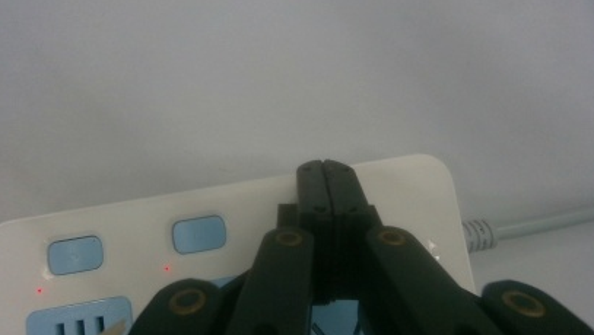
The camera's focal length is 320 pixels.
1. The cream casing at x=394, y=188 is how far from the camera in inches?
~4.5 inches
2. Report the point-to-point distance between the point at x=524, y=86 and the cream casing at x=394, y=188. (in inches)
~3.7 inches
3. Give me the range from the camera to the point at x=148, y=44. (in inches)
~5.7 inches
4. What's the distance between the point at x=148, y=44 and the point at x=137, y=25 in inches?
~0.4 inches
